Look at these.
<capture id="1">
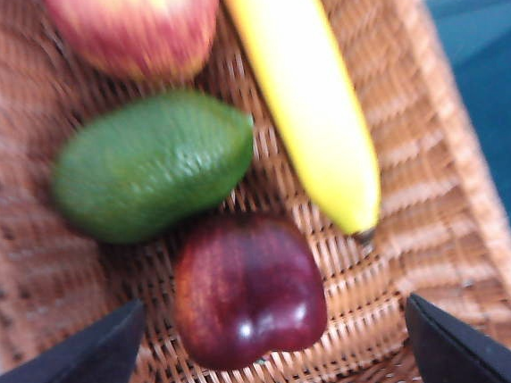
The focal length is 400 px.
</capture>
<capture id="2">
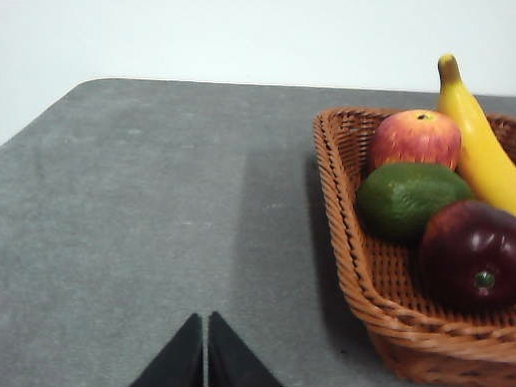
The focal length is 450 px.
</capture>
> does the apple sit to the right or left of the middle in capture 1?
left
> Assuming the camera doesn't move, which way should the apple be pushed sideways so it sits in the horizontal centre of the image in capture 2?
left
